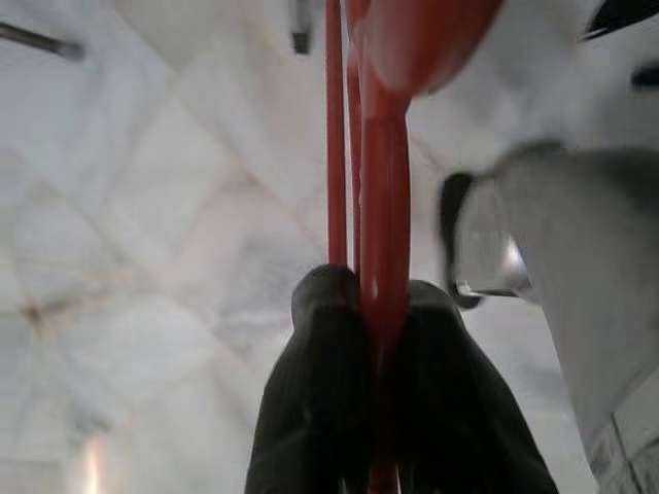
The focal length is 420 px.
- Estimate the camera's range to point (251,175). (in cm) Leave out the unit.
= 63.8
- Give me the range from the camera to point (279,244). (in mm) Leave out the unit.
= 661
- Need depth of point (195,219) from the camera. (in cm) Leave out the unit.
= 67.6
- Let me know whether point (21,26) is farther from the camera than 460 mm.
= Yes.
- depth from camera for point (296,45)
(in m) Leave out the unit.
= 0.556
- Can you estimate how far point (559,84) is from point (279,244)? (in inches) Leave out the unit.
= 17.6
